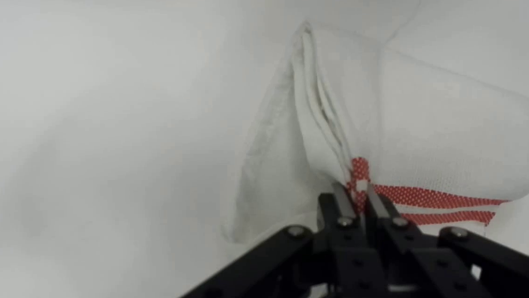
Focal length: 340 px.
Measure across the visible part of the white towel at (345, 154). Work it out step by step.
True span ≈ 14.5 cm
Opposite edges: (255, 123), (496, 208)
Apparent span = √((496 - 255)² + (208 - 123)²) = 256 px
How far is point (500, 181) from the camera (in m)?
0.183
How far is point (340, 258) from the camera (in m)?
0.102
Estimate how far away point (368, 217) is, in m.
0.147
